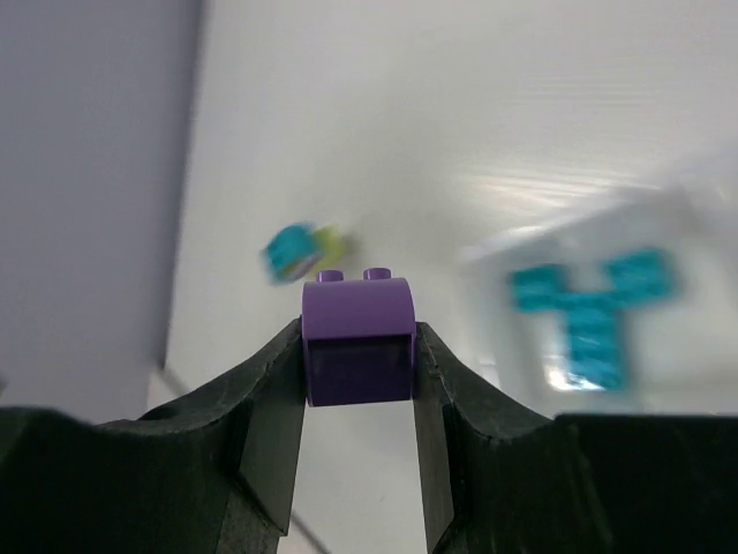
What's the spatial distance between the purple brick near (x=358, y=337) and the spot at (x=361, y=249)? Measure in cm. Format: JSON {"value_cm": 33.9}
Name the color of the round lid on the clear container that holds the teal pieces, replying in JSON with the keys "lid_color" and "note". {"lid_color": null, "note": "No round lid is visible on the container; it looks open, with the teal pieces visible inside."}
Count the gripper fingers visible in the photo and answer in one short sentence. There are two gripper fingers visible.
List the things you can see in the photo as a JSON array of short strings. ["black gripper fingers", "toy brick held in the gripper", "small blurry teal and yellow-green objects", "pale translucent container", "teal pieces in the container", "white surface"]
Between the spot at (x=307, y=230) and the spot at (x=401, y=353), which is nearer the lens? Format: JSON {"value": "spot at (x=401, y=353)"}
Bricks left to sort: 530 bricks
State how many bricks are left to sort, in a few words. 530 bricks
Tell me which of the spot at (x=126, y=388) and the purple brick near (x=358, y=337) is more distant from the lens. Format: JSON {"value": "spot at (x=126, y=388)"}
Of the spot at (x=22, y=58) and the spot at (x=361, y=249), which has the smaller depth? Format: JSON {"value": "spot at (x=361, y=249)"}
